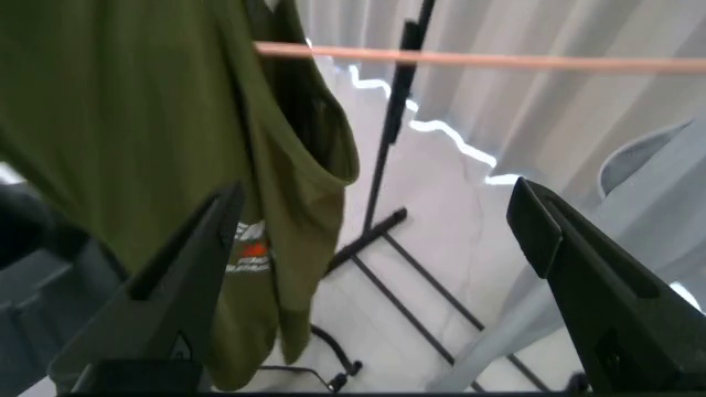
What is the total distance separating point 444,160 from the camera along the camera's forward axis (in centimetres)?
150.1

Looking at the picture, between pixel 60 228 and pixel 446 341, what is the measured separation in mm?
975

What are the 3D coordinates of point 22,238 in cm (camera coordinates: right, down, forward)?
(-31.6, 3.9, 33.7)

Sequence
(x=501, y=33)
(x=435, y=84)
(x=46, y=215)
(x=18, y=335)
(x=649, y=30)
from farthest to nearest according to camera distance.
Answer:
(x=435, y=84) → (x=501, y=33) → (x=649, y=30) → (x=46, y=215) → (x=18, y=335)

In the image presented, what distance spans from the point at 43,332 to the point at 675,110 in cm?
136.4

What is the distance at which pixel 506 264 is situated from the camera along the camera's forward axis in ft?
4.03

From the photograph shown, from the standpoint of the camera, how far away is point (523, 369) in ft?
3.30

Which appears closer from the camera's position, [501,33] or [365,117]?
[501,33]

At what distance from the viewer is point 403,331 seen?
1.05 m

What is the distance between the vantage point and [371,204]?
3.389 feet

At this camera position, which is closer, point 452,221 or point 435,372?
point 435,372

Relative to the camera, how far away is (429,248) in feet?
4.06

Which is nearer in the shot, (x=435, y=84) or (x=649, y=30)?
(x=649, y=30)

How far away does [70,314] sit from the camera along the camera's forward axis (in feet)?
1.01

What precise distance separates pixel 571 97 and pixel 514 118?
0.702 ft

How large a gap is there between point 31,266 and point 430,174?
1.29 meters

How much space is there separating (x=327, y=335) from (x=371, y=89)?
1.18 meters

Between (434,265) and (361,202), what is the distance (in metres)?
0.34

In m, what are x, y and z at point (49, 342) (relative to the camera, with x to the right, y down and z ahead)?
(-0.253, 0.121, 0.294)

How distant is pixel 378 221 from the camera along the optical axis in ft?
4.23

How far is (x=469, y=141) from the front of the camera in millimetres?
1534

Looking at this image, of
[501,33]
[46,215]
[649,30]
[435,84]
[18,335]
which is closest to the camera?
[18,335]

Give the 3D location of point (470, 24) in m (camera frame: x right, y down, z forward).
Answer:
(0.425, -0.618, 1.264)
